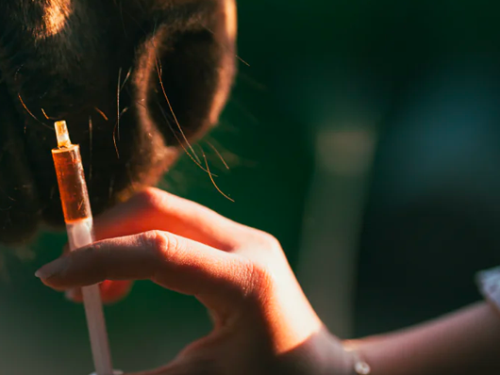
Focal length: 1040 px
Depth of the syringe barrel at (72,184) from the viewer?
15.8 inches
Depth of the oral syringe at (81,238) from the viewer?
16.3 inches
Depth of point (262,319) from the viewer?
17.3 inches
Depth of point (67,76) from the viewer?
15.9 inches
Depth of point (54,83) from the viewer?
15.8 inches
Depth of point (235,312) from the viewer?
17.1 inches
